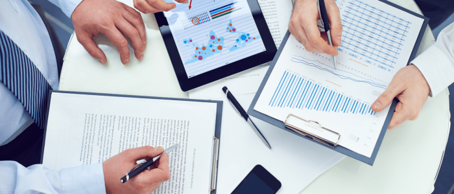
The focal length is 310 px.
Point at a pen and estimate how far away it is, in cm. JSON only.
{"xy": [244, 114], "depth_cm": 58.0}
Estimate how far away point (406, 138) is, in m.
0.572
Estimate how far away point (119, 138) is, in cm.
56.3
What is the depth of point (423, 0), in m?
0.822
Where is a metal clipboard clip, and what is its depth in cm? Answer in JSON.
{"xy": [314, 132], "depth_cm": 50.7}
